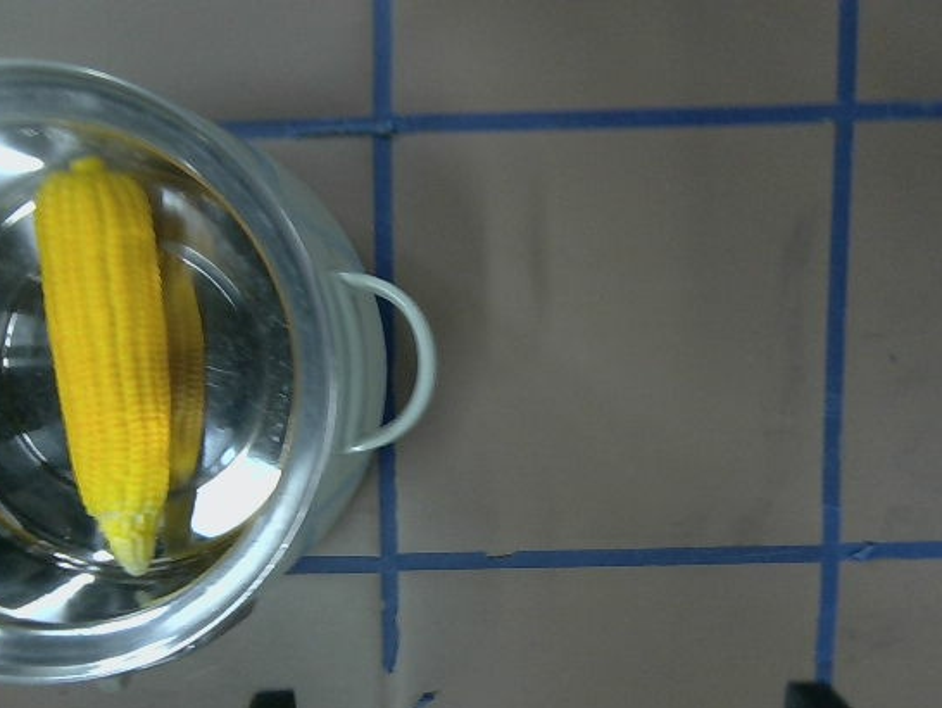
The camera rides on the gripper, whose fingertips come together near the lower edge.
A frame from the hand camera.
Give the vertical distance between the gripper's pointing direction and the corn at (95,228) in the hand-mounted camera view.

Up by 11.9 cm.

How far does the TCP still need to travel forward to reach the level of the corn at (95,228)?

19.2 cm.

The corn at (95,228) on the left side of the tool?

Yes.

